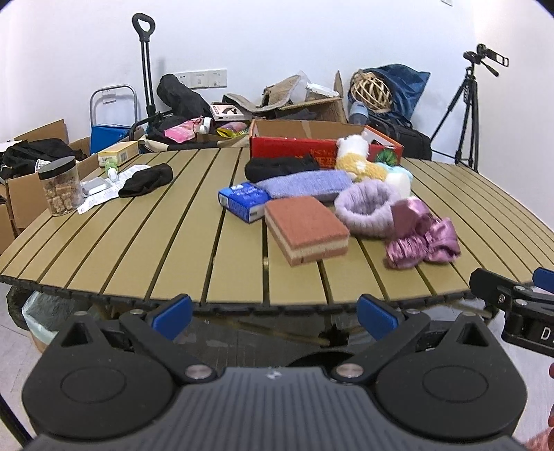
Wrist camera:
To set a cup at the far right of the pair in the image, next to which object should it go, the jar or the sponge?
Answer: The sponge
On a centred gripper, which side is a bumper pad against the jar least needed, left or right?
Answer: Right
